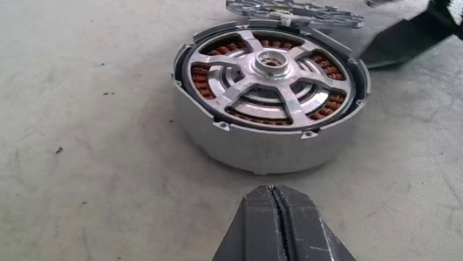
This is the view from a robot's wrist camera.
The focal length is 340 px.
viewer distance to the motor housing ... 15.2 centimeters
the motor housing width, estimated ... 8.7 centimeters
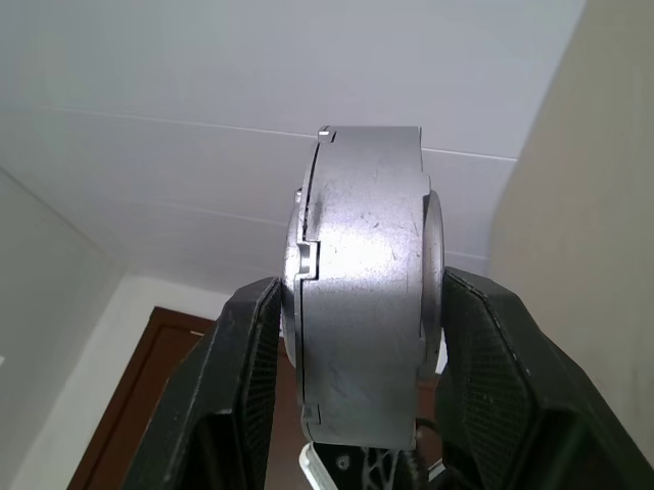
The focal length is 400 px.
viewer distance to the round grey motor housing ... 9.2 centimeters
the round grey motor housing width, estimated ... 3.7 centimeters
